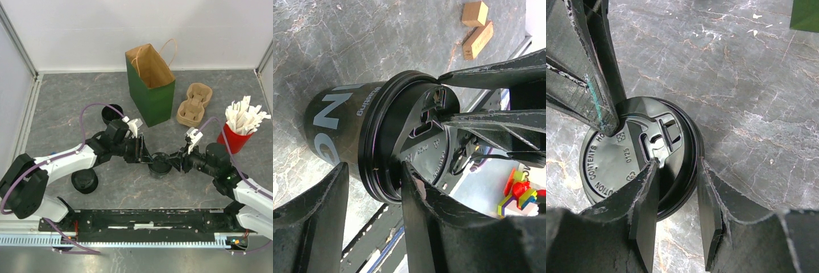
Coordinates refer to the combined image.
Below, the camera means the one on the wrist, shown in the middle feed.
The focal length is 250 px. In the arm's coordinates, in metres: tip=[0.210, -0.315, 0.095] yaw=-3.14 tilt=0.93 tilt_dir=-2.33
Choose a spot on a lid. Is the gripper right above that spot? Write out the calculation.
Lid: at (389, 131)
Where the gripper would land: (373, 167)
Offset right in the picture ≈ 0.003 m
Offset up in the picture ≈ 0.024 m
Picture right, in the arm's axes = (cos(yaw), sin(yaw)) = (cos(-3.14), sin(-3.14)) = (-1.000, -0.002)
Picture up, in the arm's axes = (-sin(yaw), cos(yaw)) = (0.002, -1.000)
Move = offset right × picture right + offset up × picture up = 0.003 × (-1.000, -0.002) + 0.024 × (0.002, -1.000) = (-0.003, -0.024) m
Target = tip + move = (0.210, -0.315) + (-0.003, -0.024) = (0.207, -0.339) m
Length of the move = √((-0.003)² + (-0.024)²) = 0.024 m
Lined up (within 0.02 m)? 0.024 ≥ 0.02, so no
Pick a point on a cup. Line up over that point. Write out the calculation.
Cup: at (339, 126)
Where the gripper would land: (373, 167)
Offset right in the picture ≈ -0.004 m
Offset up in the picture ≈ 0.023 m
Picture right, in the arm's axes = (cos(yaw), sin(yaw)) = (cos(-3.14), sin(-3.14)) = (-1.000, -0.002)
Picture up, in the arm's axes = (-sin(yaw), cos(yaw)) = (0.002, -1.000)
Move = offset right × picture right + offset up × picture up = -0.004 × (-1.000, -0.002) + 0.023 × (0.002, -1.000) = (0.004, -0.023) m
Target = tip + move = (0.210, -0.315) + (0.004, -0.023) = (0.214, -0.338) m
Length of the move = √(0.004² + (-0.023)²) = 0.023 m
Lined up before the move (within 0.02 m)? 0.023 ≥ 0.02, so no
